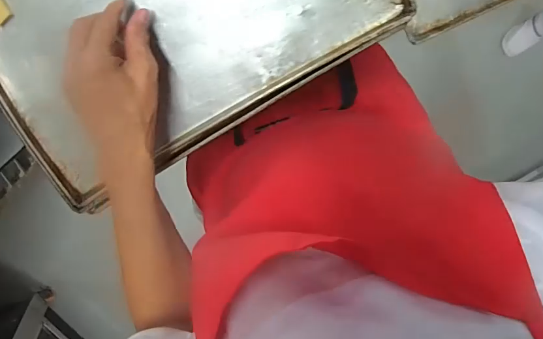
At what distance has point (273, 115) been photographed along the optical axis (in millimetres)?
486

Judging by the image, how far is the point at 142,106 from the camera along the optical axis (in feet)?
1.05

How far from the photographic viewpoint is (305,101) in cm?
51.1

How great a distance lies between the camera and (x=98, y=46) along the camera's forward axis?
0.30m

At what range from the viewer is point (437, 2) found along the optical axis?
45.6 cm

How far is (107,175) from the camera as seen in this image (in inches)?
14.09

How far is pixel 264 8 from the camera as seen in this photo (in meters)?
0.38

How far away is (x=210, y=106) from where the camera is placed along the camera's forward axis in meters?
0.41

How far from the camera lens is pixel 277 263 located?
26.9cm
